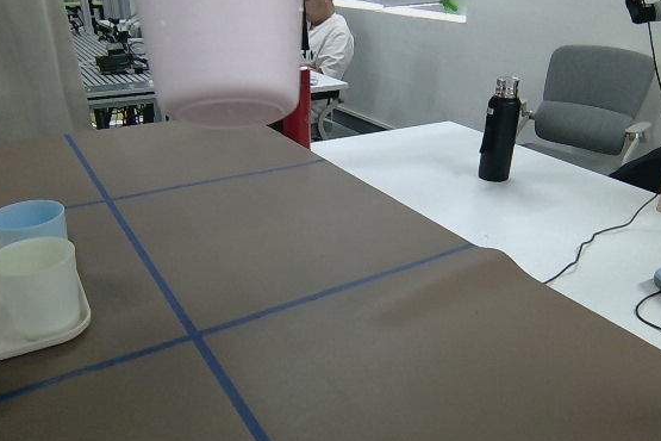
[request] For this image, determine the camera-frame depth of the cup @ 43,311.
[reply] 0.531 m.
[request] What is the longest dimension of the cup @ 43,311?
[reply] 0.098 m.
